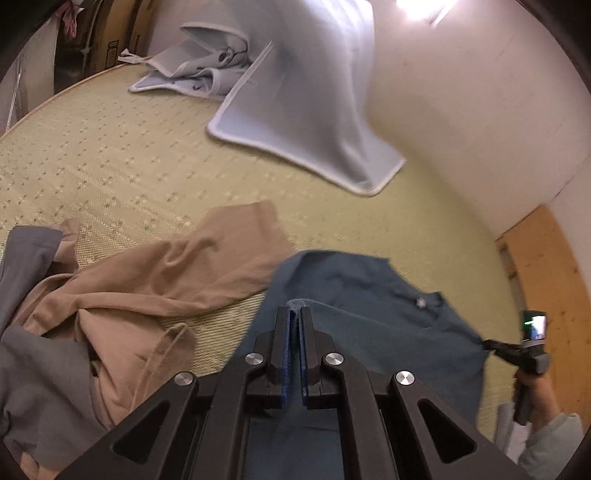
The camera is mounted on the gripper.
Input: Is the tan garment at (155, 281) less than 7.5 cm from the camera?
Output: No.
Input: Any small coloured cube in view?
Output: No.
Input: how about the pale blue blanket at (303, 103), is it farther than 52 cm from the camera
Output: No.
